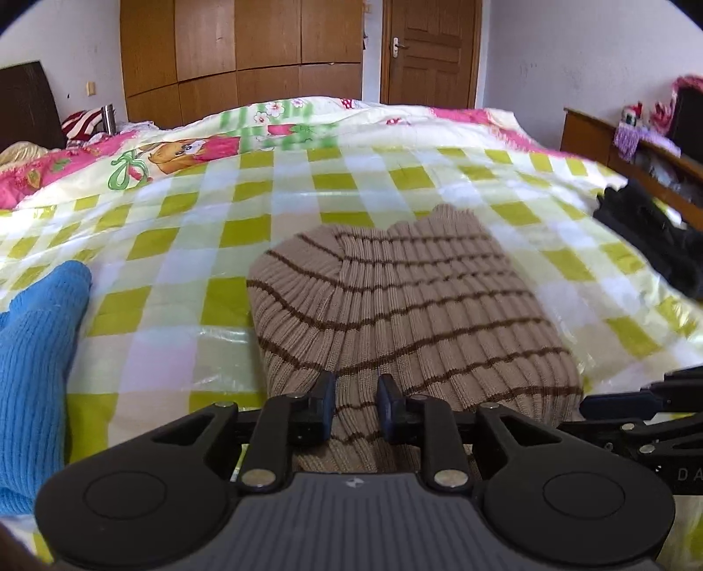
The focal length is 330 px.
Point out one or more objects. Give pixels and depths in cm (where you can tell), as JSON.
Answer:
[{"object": "black garment", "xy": [650, 237]}, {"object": "wooden sideboard", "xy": [588, 137], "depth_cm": 106.9}]

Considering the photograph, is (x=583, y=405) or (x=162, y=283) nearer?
(x=583, y=405)

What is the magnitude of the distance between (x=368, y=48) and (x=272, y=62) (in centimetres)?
92.8

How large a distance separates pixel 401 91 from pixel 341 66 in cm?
80.8

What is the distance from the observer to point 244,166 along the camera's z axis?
18.63 inches

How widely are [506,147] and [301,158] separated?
1.406 ft

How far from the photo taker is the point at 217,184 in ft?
1.422

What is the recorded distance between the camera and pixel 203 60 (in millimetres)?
1503

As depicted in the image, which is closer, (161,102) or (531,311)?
(531,311)

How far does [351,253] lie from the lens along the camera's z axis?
0.228 metres

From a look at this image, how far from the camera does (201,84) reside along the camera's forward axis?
63.43 inches

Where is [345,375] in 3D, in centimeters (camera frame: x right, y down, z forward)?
(-0.4, 3.4, 15.7)

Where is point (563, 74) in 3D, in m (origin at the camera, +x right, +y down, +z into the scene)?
(1.413, -1.554, 1.442)

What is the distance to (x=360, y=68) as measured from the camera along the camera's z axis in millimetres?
1795

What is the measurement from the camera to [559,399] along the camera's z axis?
142 millimetres

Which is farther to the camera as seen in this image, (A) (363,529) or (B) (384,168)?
(B) (384,168)

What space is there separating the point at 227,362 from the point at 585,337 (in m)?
0.275

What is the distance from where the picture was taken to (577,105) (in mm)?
1438
